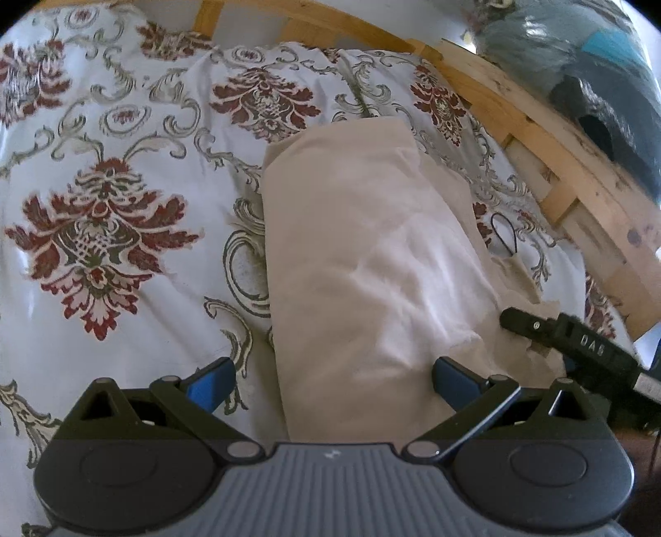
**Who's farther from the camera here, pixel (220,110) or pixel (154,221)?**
Pixel (220,110)

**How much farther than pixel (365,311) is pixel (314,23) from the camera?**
32.4 cm

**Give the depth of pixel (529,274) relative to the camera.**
31.7 cm

